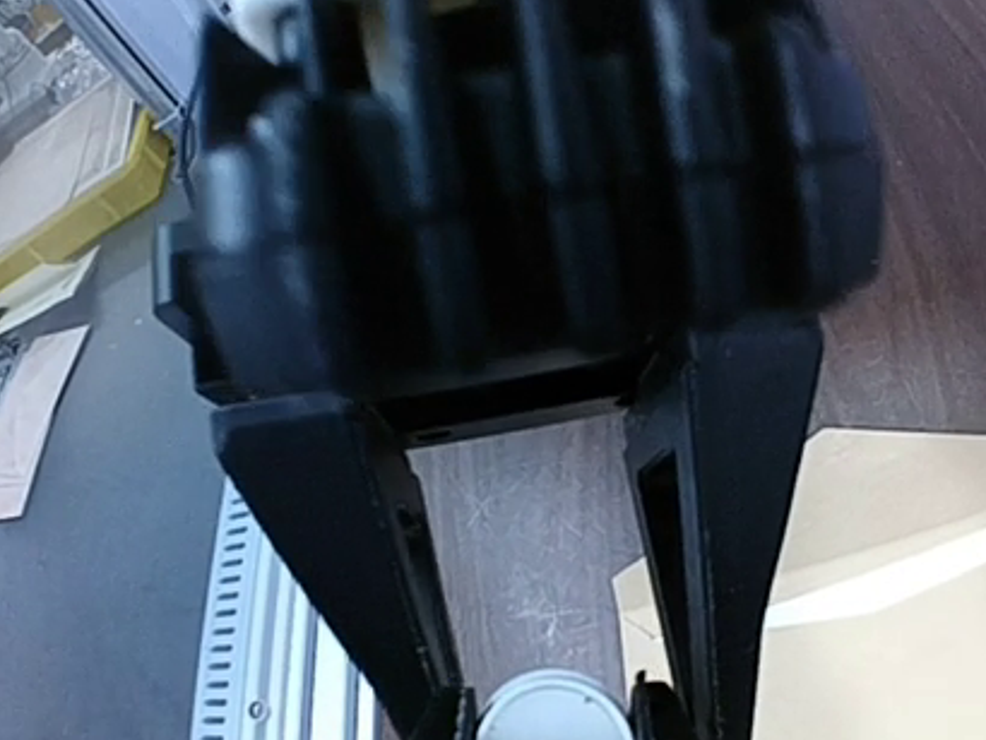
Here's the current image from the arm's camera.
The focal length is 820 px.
Query: Exchanging the envelope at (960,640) with the white cap at (554,738), does the envelope travel toward the image's left or right side? Return JSON.
Result: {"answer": "left"}
Query: Taking horizontal pixel position as a number rising toward the right, does the white cap at (554,738) score lower than the envelope? Return JSON.
Result: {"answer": "yes"}
Query: Would the envelope lead if the envelope and the white cap at (554,738) got reeled in toward the camera together? Return JSON.
Result: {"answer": "no"}
Query: To get the envelope sharp after focusing on the white cap at (554,738), would the focus have to move farther out? Return JSON.
Result: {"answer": "yes"}
